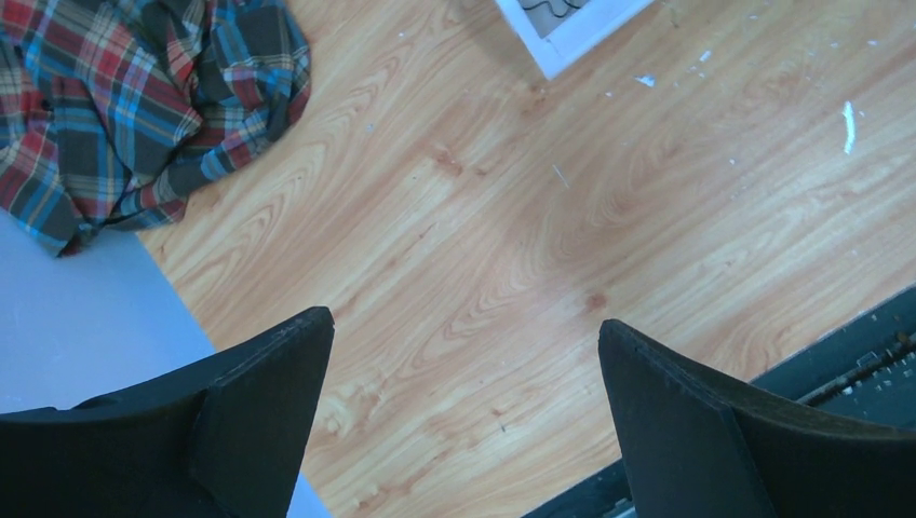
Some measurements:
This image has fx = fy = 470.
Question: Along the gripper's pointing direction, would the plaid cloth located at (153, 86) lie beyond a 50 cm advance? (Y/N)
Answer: N

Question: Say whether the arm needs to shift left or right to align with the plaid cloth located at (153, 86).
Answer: Left

